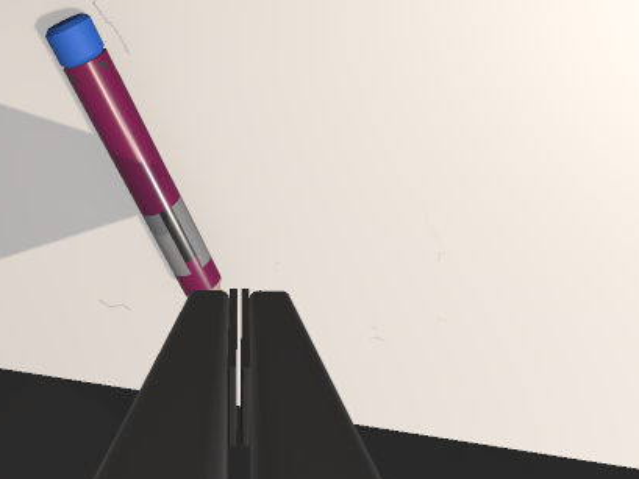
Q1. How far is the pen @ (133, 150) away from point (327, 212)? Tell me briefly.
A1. Just about 0.050 meters.

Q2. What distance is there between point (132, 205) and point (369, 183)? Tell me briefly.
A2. That's roughly 0.057 meters.

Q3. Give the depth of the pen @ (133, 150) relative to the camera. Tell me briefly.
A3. 0.136 meters from the camera.

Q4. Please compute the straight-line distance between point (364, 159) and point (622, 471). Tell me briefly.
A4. Close to 0.351 meters.

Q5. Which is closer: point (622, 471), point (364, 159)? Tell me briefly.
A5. That's point (364, 159).

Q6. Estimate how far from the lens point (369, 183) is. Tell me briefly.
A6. I'd say 0.158 meters.

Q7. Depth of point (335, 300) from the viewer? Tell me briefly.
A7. It's about 0.175 meters away.

